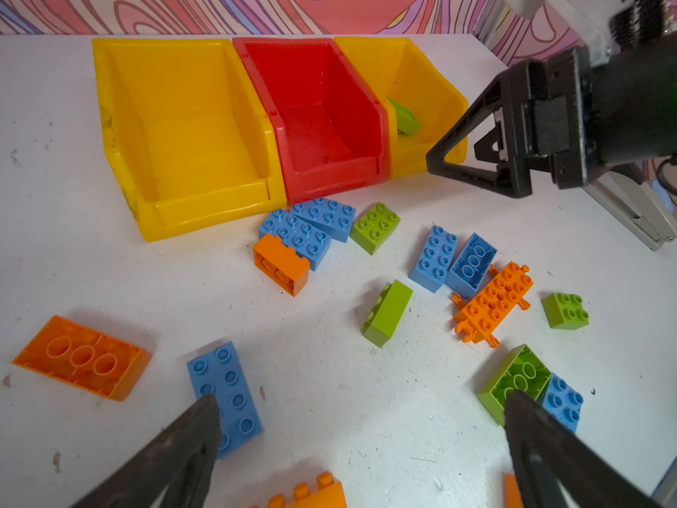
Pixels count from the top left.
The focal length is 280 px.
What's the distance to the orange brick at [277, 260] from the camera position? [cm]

24.2 centimetres.

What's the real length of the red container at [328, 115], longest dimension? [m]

0.187 metres.

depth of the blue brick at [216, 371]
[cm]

20.3 centimetres.

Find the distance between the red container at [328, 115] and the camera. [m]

0.396 metres.

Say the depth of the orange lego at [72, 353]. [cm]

19.0 centimetres.

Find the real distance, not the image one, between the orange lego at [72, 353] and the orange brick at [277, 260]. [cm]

14.6 centimetres.

